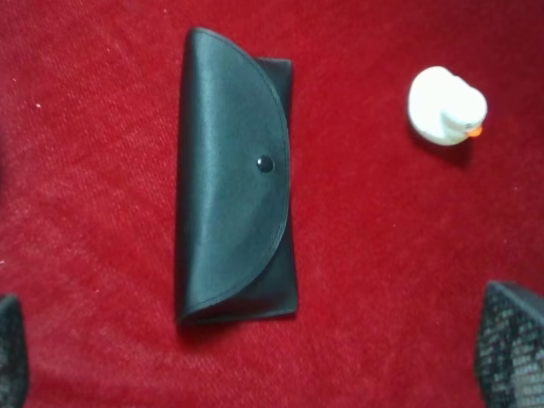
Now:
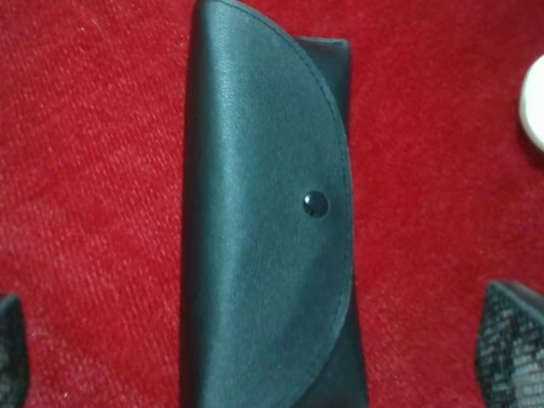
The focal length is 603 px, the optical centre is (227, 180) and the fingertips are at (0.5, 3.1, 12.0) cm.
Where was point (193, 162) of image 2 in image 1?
[184, 137]
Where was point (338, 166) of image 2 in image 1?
[281, 141]
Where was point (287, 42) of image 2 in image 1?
[248, 60]
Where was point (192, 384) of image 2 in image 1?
[183, 274]
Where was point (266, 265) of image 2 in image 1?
[231, 201]
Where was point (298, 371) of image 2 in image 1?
[250, 267]
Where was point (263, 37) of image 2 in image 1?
[232, 56]
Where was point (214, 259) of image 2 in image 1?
[198, 196]
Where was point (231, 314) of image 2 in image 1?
[209, 230]
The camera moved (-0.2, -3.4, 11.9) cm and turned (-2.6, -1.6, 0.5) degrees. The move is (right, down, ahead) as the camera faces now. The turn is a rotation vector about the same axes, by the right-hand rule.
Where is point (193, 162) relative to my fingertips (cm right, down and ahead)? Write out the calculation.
Same point in image 1: (184, 137)
Lens distortion: small
With the camera's turn undone = (184, 137) rotated by (2.6, 1.6, -0.5) degrees = (200, 110)
Disparity in y = 110 - 162 = -52 px
Pixels from centre = 110 - 180 = -70 px
Depth = (focal length * move down - pixels from centre * move ahead) / disparity = (603 * (-3.4) - (-70) * 11.9) / (-52) = (-2050.2 - (-833)) / (-52) = -1217.2 / (-52) = 23.4 cm
Right of the camera = (x - centre x) * depth / focal length = (193 - 227) * 23.4 / 603 = -1.3 cm
Down from the camera = (y - centre y) * depth / focal length = (162 - 180) * 23.4 / 603 = -0.7 cm
From the fingertips = (right, down, depth) - fingertips = (-1.3, -0.7, 23.4) - (0.5, 3.1, 12.0) = (-1.8, -3.8, 11.4) cm
Between the fingers? no
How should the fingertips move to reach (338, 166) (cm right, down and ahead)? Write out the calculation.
Same point in image 1: (281, 141)
Lens distortion: small
With the camera's turn undone = (281, 141) rotated by (2.6, 1.6, -0.5) degrees = (298, 113)
Disparity in y = 113 - 166 = -53 px
Pixels from centre = 113 - 180 = -67 px
Depth = (focal length * move down - pixels from centre * move ahead) / disparity = (603 * (-3.4) - (-67) * 11.9) / (-53) = (-2050.2 - (-797.3)) / (-53) = -1252.9 / (-53) = 23.6 cm
Right of the camera = (x - centre x) * depth / focal length = (338 - 227) * 23.6 / 603 = 4.3 cm
Down from the camera = (y - centre y) * depth / focal length = (166 - 180) * 23.6 / 603 = -0.5 cm
From the fingertips = (right, down, depth) - fingertips = (4.3, -0.5, 23.6) - (0.5, 3.1, 12.0) = (3.8, -3.6, 11.6) cm
Between the fingers? no
